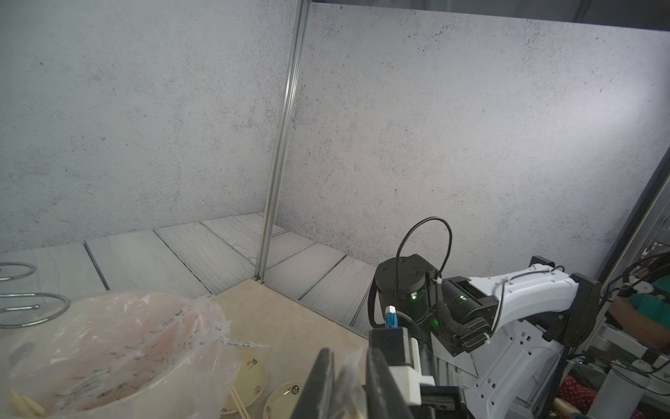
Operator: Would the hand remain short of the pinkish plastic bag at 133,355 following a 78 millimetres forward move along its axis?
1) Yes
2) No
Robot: 1)
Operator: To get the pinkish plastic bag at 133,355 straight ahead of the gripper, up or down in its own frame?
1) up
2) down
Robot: 2)
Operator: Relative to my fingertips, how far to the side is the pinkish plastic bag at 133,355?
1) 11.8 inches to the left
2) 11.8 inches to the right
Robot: 1)
